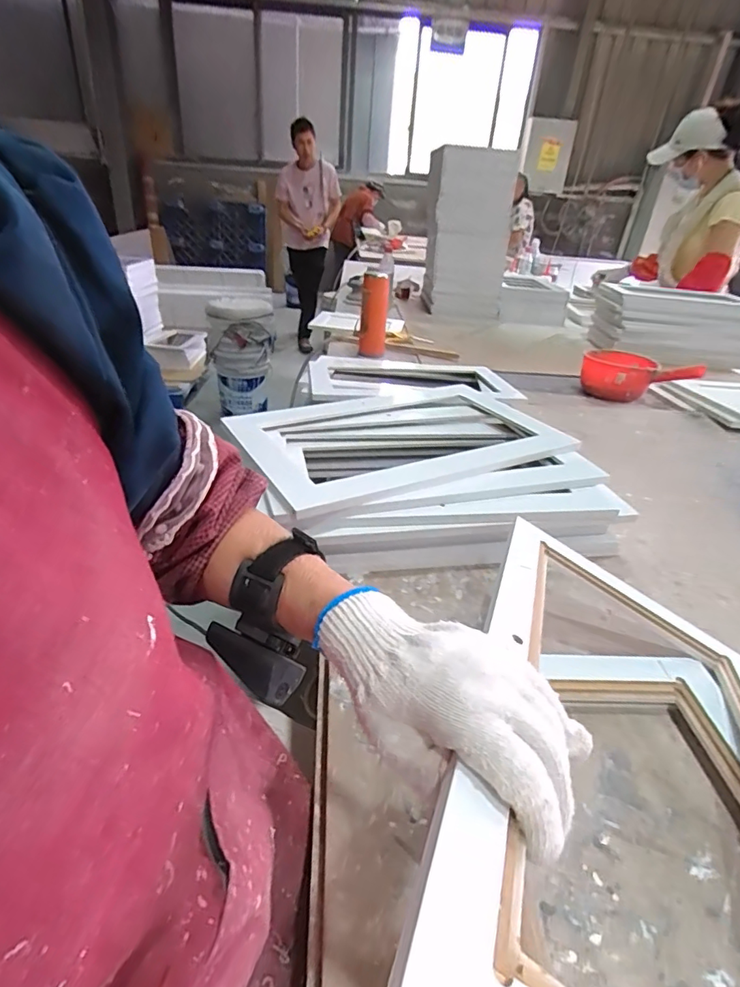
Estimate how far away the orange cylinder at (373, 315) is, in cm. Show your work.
Edges: (377, 272), (371, 358)
True size ≈ 22.7 cm
Size in the image = sqrt((377 - 371)^2 + (358 - 272)^2) = 86 px
Focal length ≈ 510 px
Depth = focal length * true size / size in the image = 510 * 22.7 / 86 = 134.6 cm
